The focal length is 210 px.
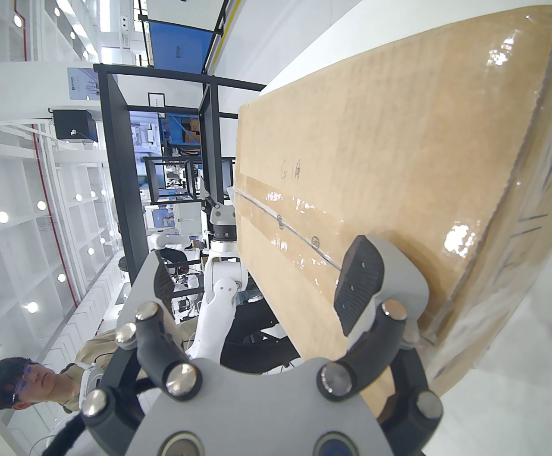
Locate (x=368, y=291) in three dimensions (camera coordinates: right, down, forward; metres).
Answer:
(0.037, 0.025, 0.080)

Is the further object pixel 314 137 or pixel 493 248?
pixel 314 137

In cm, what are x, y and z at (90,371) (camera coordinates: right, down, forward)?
(-67.3, 52.8, 71.8)

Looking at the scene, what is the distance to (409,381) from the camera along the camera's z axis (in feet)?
0.206

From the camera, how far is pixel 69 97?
2405 millimetres

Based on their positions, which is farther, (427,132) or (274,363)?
(274,363)

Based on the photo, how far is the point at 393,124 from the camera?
0.093 m

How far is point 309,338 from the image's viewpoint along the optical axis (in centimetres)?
18.2

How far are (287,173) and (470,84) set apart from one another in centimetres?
13.4

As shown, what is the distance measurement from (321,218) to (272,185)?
3.27 inches

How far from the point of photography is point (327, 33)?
0.329 metres

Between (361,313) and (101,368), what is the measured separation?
1.100 metres

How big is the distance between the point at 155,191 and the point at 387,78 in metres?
1.688

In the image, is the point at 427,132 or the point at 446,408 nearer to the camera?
the point at 427,132

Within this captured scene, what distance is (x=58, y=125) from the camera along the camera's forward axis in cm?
247.0

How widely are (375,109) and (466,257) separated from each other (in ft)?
0.257

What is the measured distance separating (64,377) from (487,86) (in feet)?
4.194

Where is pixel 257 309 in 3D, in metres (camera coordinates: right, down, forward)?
(-0.078, 0.410, 1.037)

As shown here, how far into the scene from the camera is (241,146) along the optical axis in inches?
11.43

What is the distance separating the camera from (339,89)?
117 mm

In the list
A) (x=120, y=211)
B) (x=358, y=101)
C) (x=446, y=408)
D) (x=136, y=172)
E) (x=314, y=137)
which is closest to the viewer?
(x=358, y=101)

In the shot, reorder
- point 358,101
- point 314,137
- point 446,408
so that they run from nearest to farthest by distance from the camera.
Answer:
point 358,101, point 314,137, point 446,408

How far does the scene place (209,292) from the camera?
47.2 centimetres
